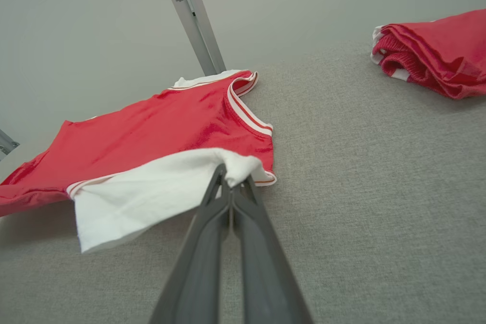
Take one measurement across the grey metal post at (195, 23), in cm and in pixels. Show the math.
Actual span ≈ 7.6 cm
Opposite edges: (184, 28), (208, 18)
Apparent span = √((208 - 184)² + (28 - 18)²) = 26 px
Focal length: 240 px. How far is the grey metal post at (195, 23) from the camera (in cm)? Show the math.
Distance from the camera = focal length · actual span / apparent span = 240 · 7.6 / 26 = 70.2 cm
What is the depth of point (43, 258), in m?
0.267
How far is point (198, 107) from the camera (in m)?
0.348
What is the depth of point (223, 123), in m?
0.291
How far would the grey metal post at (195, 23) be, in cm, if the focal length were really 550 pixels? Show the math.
Distance from the camera = focal length · actual span / apparent span = 550 · 7.6 / 26 = 160.8 cm
